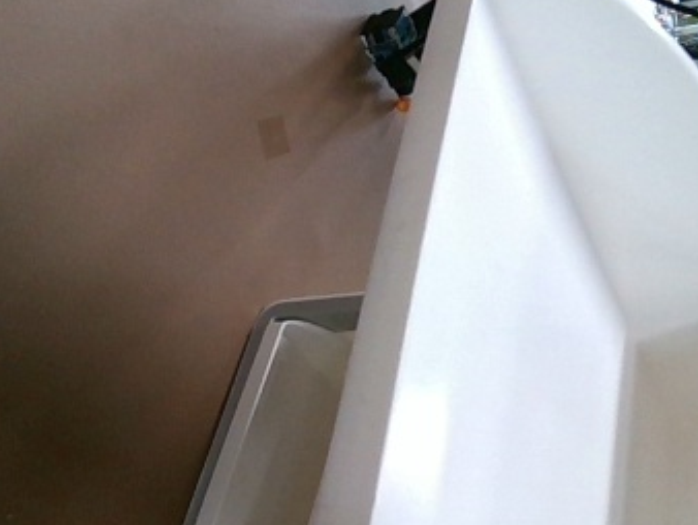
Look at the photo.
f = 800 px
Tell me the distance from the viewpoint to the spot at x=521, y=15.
About 29.4 cm.
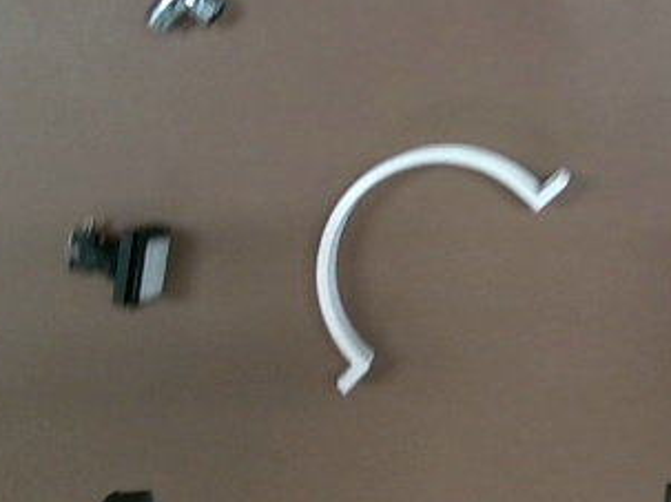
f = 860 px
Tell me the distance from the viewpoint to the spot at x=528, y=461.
About 56.9 cm.
